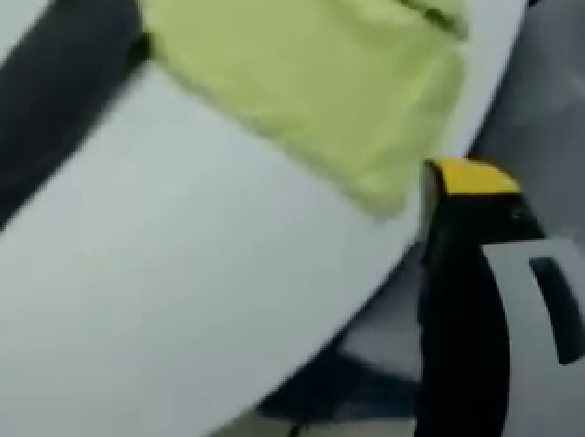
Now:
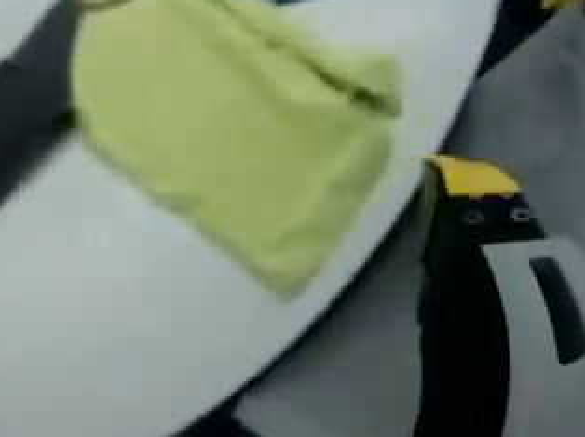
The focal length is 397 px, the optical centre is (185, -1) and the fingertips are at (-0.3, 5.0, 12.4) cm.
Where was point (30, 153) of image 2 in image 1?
[106, 85]
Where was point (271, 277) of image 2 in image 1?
[368, 199]
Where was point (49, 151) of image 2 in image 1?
[127, 81]
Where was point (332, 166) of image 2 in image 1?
[414, 87]
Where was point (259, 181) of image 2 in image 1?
[347, 101]
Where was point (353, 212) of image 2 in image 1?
[438, 132]
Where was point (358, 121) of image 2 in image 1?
[433, 42]
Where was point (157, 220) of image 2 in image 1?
[245, 145]
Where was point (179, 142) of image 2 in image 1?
[263, 65]
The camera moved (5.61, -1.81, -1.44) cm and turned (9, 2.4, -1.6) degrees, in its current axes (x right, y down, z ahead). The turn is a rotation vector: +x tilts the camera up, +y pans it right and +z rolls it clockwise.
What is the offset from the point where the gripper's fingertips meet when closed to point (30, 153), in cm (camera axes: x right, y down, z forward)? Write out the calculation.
In image 1: (106, 85)
Lens distortion: too large to triangulate
Depth by eye ~ 32.2 cm
Right of the camera ~ -14.1 cm
Down from the camera ~ 14.0 cm
From the fingertips = (right, down, depth) - fingertips = (-14.1, 14.0, 32.2) - (-0.3, 5.0, 12.4) = (-13.8, 9.0, 19.8) cm
Between the fingers? no
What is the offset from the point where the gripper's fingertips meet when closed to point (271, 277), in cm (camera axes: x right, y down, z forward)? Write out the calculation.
In image 1: (368, 199)
Lens distortion: too large to triangulate
Depth by eye ~ 22.6 cm
Right of the camera ~ 6.1 cm
Down from the camera ~ 19.8 cm
From the fingertips = (right, down, depth) - fingertips = (6.1, 19.8, 22.6) - (-0.3, 5.0, 12.4) = (6.4, 14.8, 10.2) cm
Between the fingers? no
